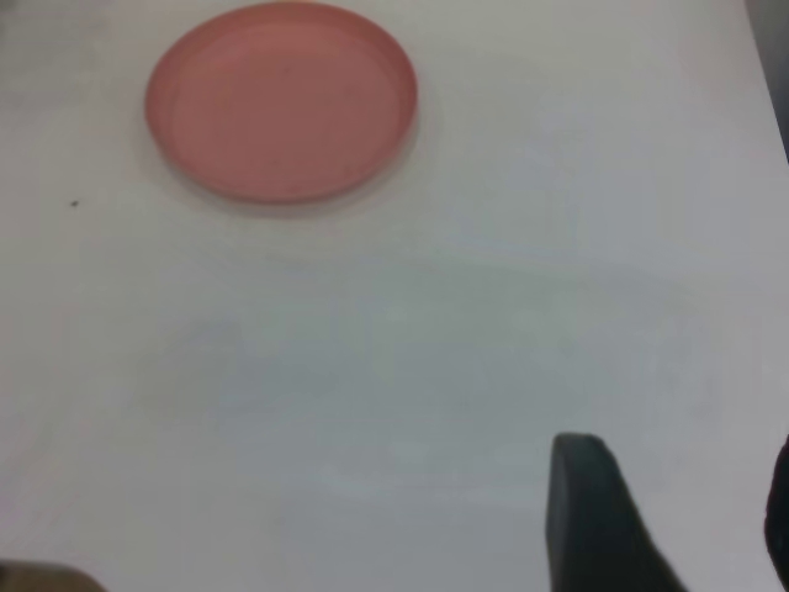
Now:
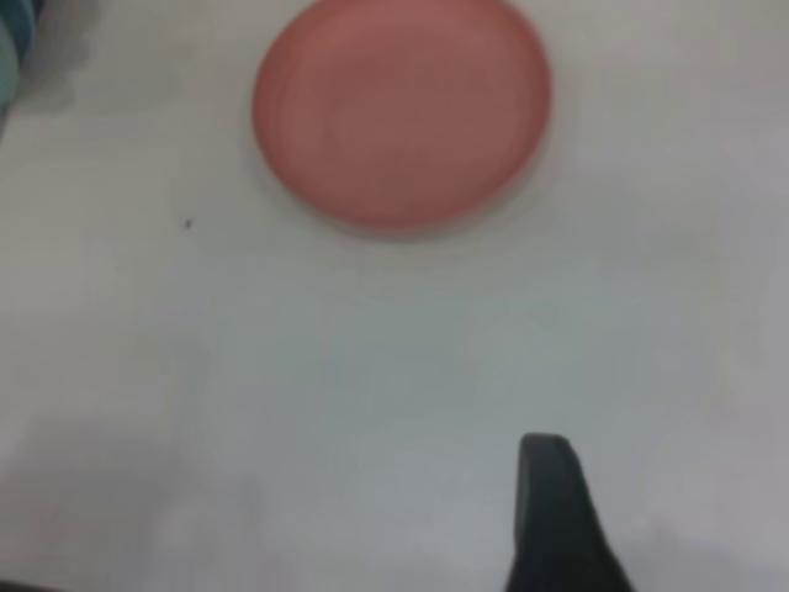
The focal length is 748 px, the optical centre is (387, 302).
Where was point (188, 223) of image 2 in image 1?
[73, 203]
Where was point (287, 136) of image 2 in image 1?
[179, 131]
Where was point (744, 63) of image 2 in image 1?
[571, 89]
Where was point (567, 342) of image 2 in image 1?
[436, 295]
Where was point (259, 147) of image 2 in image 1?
[152, 136]
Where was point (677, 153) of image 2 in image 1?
[522, 152]
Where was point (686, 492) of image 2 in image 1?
[543, 413]
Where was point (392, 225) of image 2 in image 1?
[277, 203]
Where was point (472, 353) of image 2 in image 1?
[352, 306]
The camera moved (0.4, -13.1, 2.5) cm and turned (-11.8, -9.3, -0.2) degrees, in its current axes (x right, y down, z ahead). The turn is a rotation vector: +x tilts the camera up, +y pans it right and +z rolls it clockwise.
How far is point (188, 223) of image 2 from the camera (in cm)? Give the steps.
Same point in image 1: (73, 203)
Lens distortion: small
Corrected for the turn = (73, 203) rotated by (11.8, 9.3, 0.2) degrees = (197, 48)
Parallax in y = 48 − 223 = -175 px
Pixels from centre = 48 − 302 = -254 px
Depth = (focal length × move down − pixels from centre × move ahead) ÷ parallax = (748 × (-13.1) − (-254) × 2.5) ÷ (-175) = (-9798.8 − (-635)) ÷ (-175) = -9163.8 ÷ (-175) = 52.4 cm
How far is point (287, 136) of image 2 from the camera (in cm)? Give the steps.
Same point in image 1: (179, 131)
Lens distortion: small
Corrected for the turn = (179, 131) rotated by (11.8, 9.3, 0.2) degrees = (296, -34)
Parallax in y = -34 − 136 = -170 px
Pixels from centre = -34 − 302 = -336 px
Depth = (focal length × move down − pixels from centre × move ahead) ÷ parallax = (748 × (-13.1) − (-336) × 2.5) ÷ (-170) = (-9798.8 − (-840)) ÷ (-170) = -8958.8 ÷ (-170) = 52.7 cm
